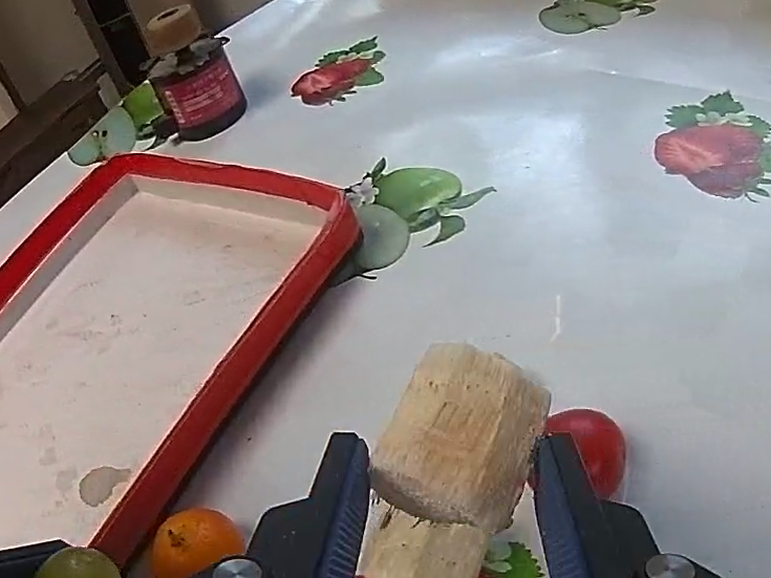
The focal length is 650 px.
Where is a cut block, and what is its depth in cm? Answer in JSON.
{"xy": [450, 455], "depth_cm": 11.2}
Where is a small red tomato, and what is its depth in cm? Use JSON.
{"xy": [601, 446], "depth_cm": 18.6}
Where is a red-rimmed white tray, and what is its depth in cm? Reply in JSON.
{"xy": [165, 280], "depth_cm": 32.2}
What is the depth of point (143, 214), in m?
0.373
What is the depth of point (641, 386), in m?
0.225
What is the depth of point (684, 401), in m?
0.218
